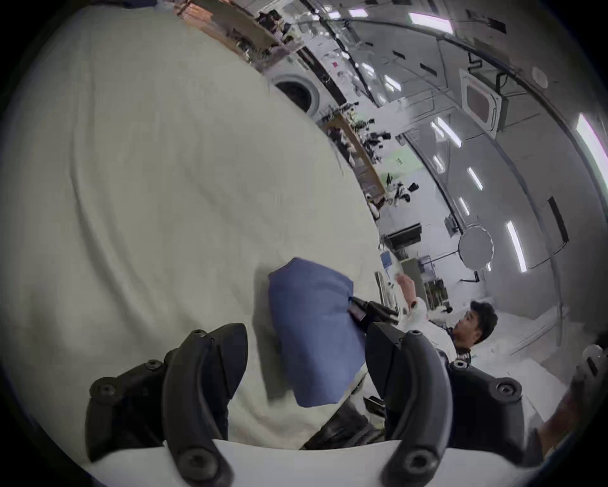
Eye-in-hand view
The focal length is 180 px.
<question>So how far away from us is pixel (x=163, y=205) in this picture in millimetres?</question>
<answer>Roughly 123 mm.</answer>
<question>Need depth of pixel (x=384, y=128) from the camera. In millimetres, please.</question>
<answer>Close to 5384 mm.</answer>
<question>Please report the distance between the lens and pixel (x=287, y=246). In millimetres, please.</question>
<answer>Depth: 254 mm.</answer>
